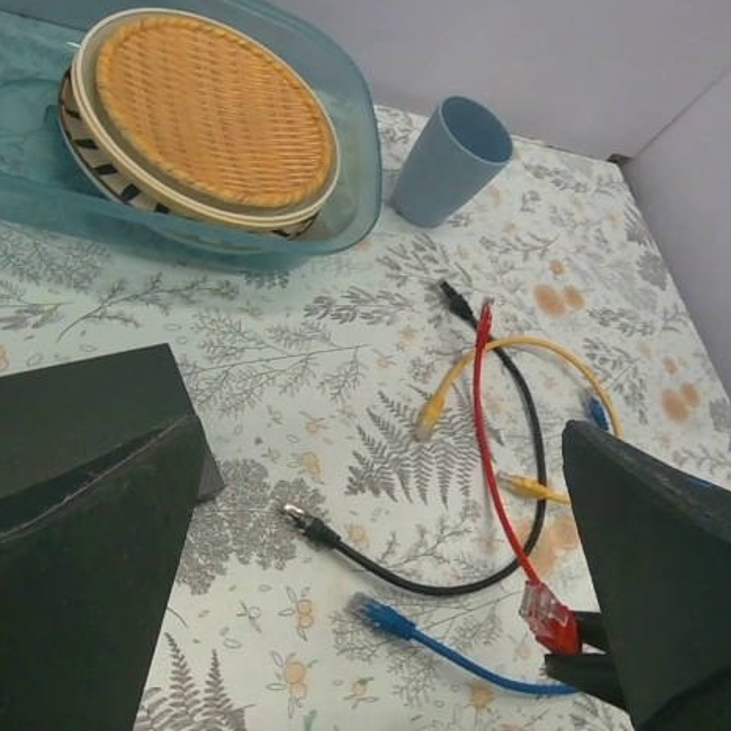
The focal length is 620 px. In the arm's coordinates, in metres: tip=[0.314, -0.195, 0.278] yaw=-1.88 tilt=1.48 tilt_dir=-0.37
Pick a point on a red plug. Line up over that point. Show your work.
Red plug: pixel (550, 620)
Spot straight below the gripper: (153, 616)
Gap right in the image ~ 0.083 m
Gap up in the image ~ -0.028 m
Image right, in the arm's axes = (cos(yaw), sin(yaw)) = (cos(-1.88), sin(-1.88)) = (-0.304, -0.953)
Image up, in the arm's axes = (-sin(yaw), cos(yaw)) = (0.953, -0.304)
Move = gap right * image right + gap up * image up = 0.083 * (-0.304, -0.953) + (-0.028) * (0.953, -0.304) = (-0.052, -0.071) m
Goal = tip + move = (0.314, -0.195) + (-0.052, -0.071) = (0.262, -0.266) m
Length of the move = sqrt((-0.052)**2 + (-0.071)**2) = 0.088 m
Lined up before the move (within 0.02 m)? 0.088 >= 0.02, so no
